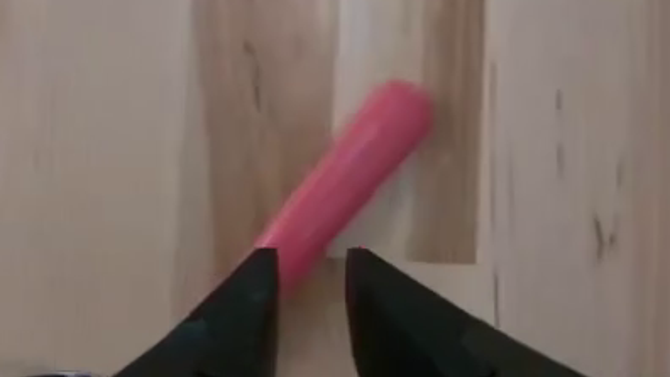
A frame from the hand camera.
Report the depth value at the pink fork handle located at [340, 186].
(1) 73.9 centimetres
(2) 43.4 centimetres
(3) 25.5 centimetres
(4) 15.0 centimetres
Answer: 4
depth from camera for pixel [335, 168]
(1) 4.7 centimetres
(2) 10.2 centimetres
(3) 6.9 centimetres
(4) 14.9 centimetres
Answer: 4
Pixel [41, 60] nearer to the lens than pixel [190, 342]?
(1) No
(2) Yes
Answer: 1
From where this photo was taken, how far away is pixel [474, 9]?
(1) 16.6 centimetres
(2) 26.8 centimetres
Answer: 1
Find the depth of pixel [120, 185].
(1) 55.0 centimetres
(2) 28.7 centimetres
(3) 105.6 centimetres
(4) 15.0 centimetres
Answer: 4
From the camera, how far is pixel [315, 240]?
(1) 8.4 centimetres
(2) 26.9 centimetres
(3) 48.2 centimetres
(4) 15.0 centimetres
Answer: 4
